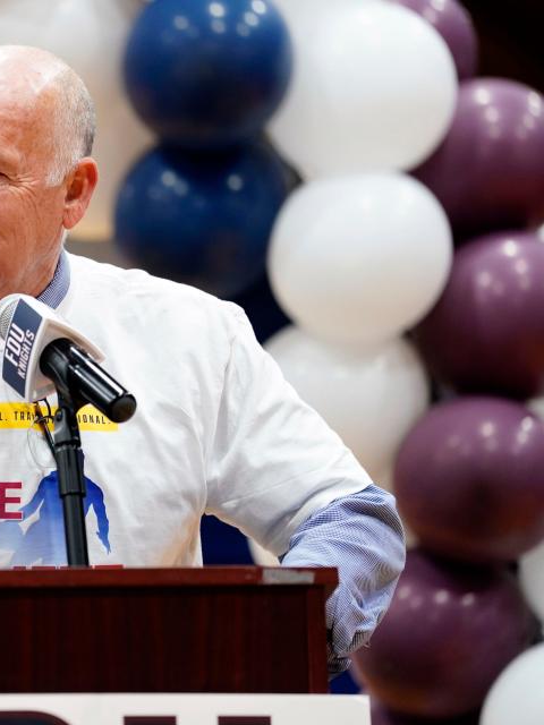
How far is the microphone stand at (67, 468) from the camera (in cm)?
334.0
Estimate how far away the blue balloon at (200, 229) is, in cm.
658.6
